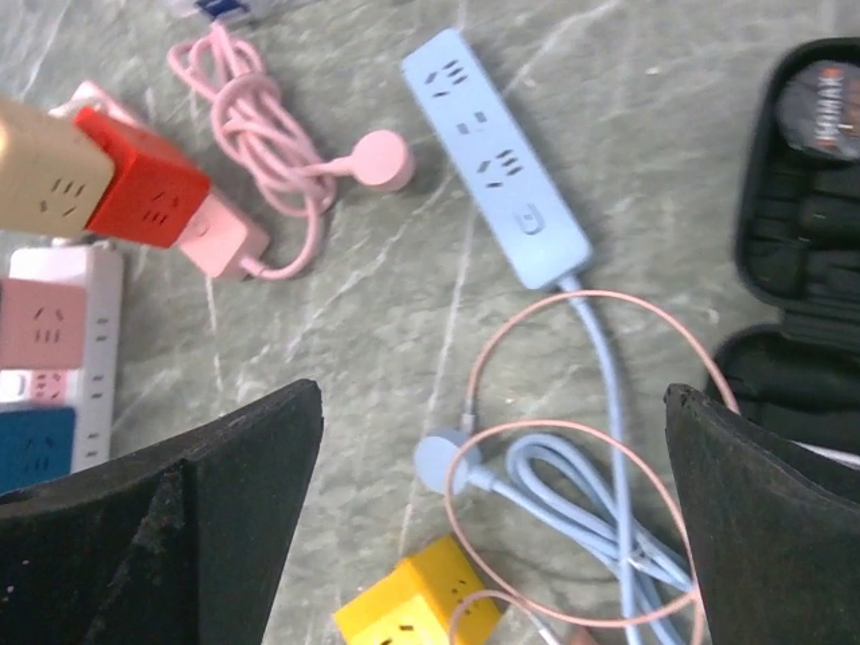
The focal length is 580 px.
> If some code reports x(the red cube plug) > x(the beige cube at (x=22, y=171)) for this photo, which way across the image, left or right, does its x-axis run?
Right.
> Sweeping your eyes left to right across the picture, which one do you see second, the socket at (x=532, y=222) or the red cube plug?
The socket.
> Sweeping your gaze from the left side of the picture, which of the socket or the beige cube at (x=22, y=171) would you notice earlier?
The beige cube.
